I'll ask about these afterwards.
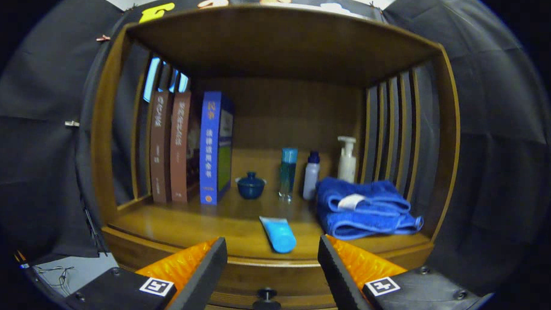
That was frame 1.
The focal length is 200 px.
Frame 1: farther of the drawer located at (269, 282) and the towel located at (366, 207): towel
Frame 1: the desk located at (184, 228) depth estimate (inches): 9.5
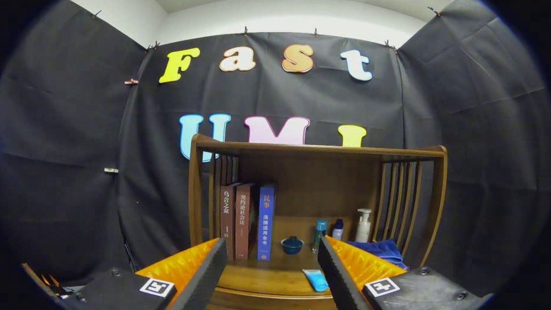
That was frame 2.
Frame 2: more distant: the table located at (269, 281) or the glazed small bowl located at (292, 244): glazed small bowl
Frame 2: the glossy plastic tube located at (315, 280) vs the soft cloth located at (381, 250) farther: soft cloth
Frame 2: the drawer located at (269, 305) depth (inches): 11.9
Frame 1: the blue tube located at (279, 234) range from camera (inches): 8.5
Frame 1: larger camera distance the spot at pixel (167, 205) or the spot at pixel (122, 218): spot at pixel (167, 205)
